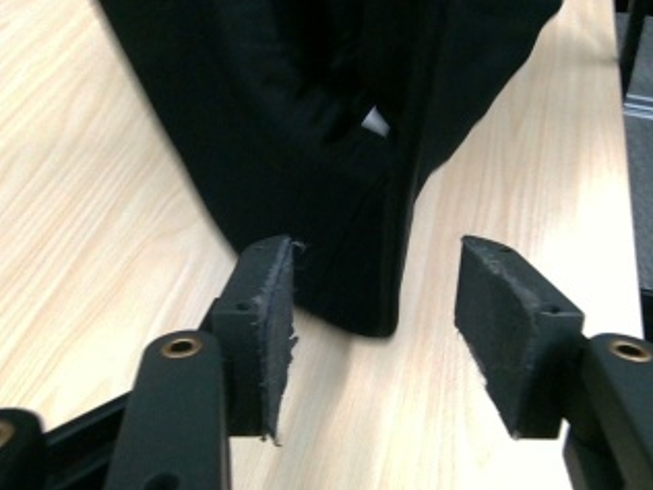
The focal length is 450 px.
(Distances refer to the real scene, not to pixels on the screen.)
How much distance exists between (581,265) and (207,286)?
0.639 ft

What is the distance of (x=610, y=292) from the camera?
22.1cm

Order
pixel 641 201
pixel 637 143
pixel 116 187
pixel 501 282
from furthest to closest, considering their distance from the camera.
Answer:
1. pixel 637 143
2. pixel 641 201
3. pixel 116 187
4. pixel 501 282

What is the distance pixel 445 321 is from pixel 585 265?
8.3 centimetres

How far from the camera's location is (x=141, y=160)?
28.4cm

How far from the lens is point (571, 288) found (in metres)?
0.223

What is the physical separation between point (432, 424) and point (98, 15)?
404 millimetres

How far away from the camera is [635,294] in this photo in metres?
0.220

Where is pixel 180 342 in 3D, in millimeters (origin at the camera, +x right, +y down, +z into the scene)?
(-23, 15, 70)

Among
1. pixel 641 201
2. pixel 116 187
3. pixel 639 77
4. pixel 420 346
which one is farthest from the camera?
pixel 639 77

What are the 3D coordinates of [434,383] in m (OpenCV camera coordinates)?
(0.049, 0.062, 0.201)

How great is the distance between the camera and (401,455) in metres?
0.186

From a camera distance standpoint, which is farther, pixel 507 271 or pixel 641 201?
pixel 641 201

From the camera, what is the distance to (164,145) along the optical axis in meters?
0.290

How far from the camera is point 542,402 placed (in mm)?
78

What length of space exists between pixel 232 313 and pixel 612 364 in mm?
58

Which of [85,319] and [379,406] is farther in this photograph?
[85,319]

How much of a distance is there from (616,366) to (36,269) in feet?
0.878

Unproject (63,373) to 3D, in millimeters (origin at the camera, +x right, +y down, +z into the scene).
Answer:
(-124, 60, 212)

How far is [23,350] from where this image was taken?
0.718 ft

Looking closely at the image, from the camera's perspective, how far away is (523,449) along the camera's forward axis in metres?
0.184

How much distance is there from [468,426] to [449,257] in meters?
0.085
